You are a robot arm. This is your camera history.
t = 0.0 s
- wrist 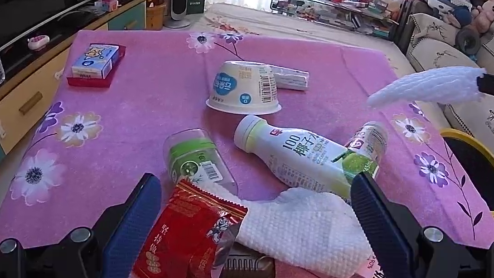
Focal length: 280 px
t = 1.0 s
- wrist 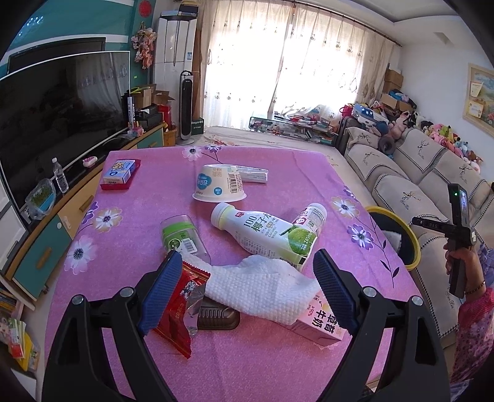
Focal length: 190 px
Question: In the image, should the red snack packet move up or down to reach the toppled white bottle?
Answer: up

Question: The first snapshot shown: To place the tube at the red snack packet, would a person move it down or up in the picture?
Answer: down

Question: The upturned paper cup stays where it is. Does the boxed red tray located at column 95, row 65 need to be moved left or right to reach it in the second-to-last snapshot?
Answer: right

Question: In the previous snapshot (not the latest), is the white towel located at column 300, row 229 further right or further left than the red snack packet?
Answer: right

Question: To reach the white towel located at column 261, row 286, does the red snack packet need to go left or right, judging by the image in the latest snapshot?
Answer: right

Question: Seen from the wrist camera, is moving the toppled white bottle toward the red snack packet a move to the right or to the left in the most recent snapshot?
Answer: left

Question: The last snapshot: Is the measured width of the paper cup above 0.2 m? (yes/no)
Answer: no

